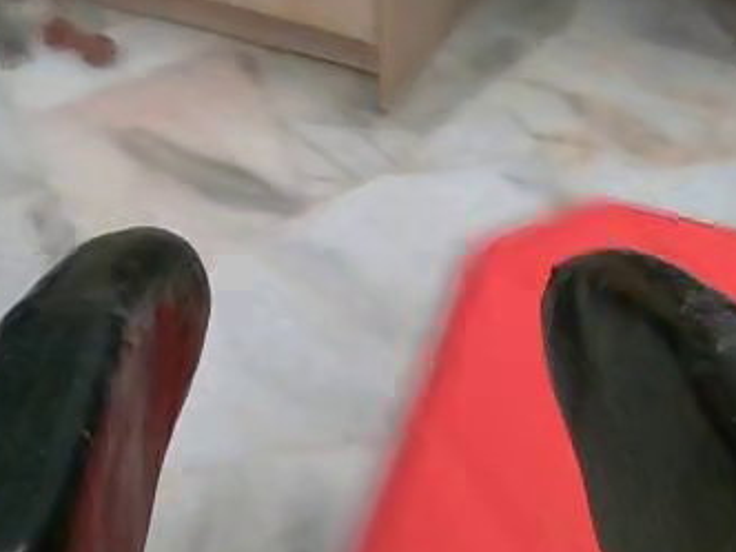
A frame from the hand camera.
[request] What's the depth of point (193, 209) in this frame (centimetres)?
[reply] It's about 90.1 cm away.
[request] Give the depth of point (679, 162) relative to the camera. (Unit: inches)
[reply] That's 37.8 in.
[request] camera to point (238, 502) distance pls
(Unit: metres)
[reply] Close to 0.712 m.
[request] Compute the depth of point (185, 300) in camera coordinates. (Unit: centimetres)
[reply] The camera is 9.3 cm from point (185, 300).
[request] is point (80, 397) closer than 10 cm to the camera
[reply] Yes
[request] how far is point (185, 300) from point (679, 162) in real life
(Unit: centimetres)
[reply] Looks like 94.4 cm.
